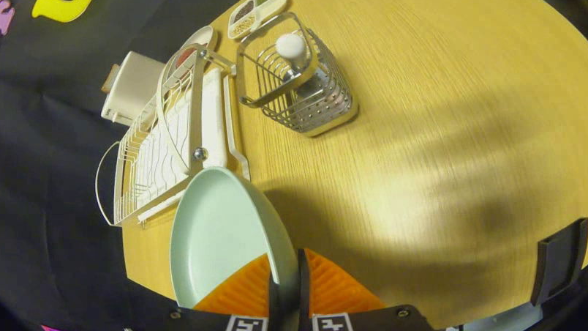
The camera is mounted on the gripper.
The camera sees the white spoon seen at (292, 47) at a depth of 170 millimeters.
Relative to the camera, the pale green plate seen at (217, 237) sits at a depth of 216 millimeters.
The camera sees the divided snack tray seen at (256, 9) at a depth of 376 millimeters.
